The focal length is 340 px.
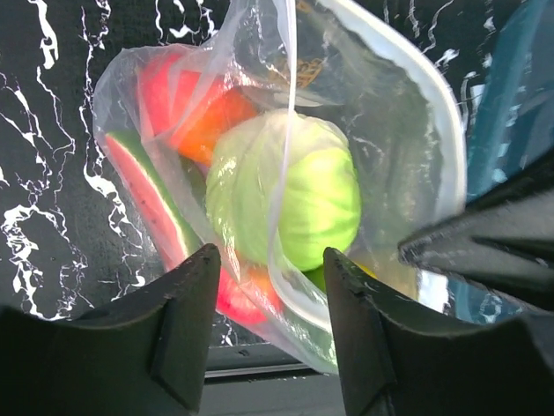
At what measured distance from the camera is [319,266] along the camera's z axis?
0.639 ft

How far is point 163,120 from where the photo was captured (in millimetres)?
236

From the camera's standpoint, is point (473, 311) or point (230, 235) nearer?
point (230, 235)

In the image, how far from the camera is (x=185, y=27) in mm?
292

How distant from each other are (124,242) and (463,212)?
288mm

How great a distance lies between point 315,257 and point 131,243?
21.2 centimetres

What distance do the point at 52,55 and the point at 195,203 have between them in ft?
0.621

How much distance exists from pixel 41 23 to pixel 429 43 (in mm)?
336

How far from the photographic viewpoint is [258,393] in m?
0.374

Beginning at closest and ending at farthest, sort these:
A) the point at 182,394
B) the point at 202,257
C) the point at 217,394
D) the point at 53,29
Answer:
the point at 182,394 < the point at 202,257 < the point at 53,29 < the point at 217,394

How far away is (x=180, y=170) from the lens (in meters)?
0.233

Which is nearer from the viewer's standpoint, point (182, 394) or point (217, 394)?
point (182, 394)

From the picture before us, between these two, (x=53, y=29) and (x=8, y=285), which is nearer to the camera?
(x=53, y=29)

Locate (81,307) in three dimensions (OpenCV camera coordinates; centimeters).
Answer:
(-19.2, 9.7, 33.4)

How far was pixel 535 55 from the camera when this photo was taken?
0.331 metres

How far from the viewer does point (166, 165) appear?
9.16 inches

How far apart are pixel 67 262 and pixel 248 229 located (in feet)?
0.754

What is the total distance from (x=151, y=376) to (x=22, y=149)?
0.314 m

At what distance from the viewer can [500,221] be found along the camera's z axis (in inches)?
5.43

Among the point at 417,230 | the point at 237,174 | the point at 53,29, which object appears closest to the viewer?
the point at 417,230

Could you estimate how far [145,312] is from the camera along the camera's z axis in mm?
77

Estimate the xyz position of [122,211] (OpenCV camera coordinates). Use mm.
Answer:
(-143, 3, 318)

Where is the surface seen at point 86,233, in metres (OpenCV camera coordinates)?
(-0.178, 0.023, 0.319)
